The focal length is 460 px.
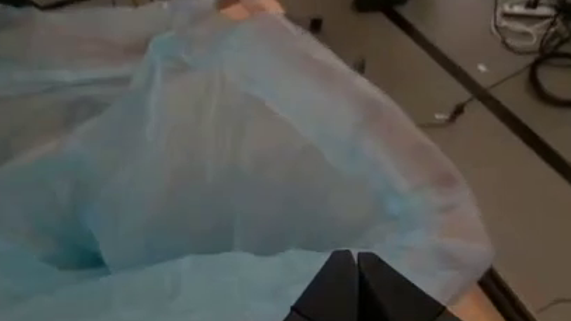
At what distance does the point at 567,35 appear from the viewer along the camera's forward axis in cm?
209.6

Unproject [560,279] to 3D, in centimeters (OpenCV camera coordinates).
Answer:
(83.4, 36.1, 131.7)

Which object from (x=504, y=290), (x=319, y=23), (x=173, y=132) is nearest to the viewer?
(x=173, y=132)

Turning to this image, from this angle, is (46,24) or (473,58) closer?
(46,24)

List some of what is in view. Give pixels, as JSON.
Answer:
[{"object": "blue liner", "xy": [176, 175]}]

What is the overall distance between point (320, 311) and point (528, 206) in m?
1.651

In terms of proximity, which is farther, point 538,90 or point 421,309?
point 538,90

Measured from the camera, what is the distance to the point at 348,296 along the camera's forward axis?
0.076 metres

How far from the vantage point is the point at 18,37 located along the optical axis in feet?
0.960

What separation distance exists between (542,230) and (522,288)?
9.23 inches

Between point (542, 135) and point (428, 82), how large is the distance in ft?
1.665

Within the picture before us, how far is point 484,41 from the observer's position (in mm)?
2109

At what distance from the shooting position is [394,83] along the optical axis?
1975 millimetres

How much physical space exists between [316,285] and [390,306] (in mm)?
15

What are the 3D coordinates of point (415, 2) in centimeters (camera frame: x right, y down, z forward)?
(67.4, -81.3, 236.9)

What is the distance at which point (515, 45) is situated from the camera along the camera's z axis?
2.074 meters

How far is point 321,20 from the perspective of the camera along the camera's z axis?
2332mm

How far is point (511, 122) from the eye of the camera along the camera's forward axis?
176.1 cm
